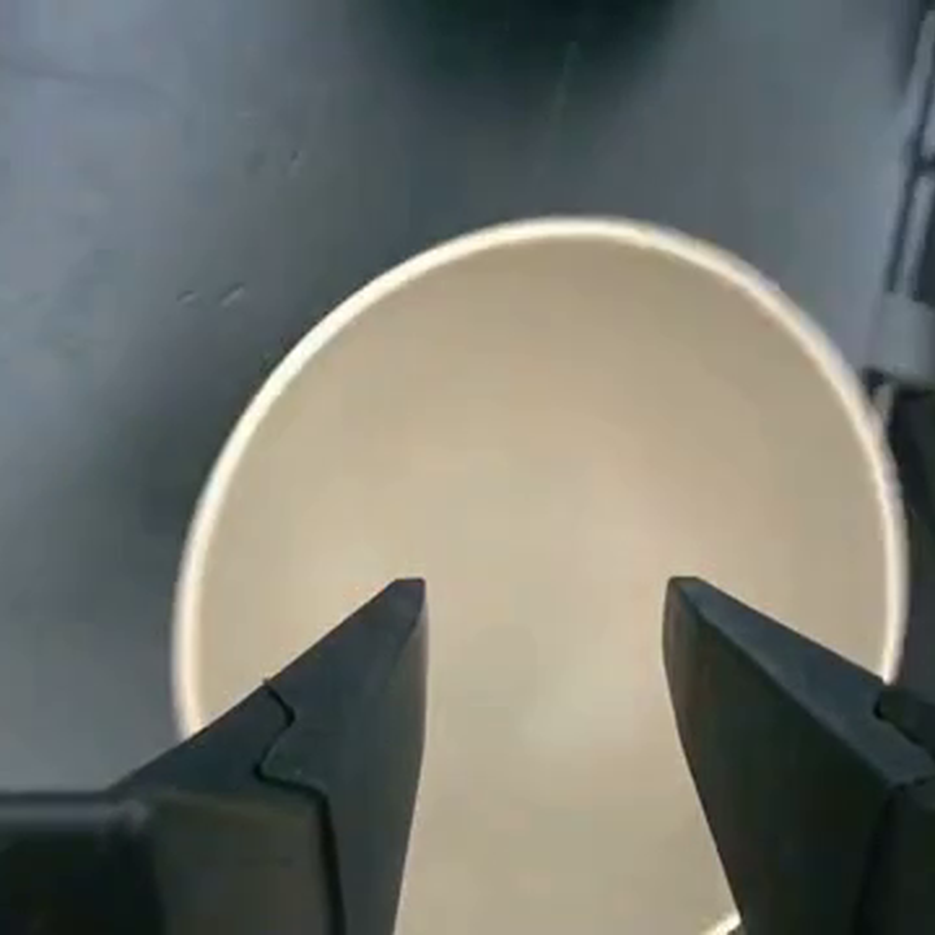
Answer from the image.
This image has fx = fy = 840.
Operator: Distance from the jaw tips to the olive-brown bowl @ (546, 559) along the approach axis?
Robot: roughly 11.2 centimeters
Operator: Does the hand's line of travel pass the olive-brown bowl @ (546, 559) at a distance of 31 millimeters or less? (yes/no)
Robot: no
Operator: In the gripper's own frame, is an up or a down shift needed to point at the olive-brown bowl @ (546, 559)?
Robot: down
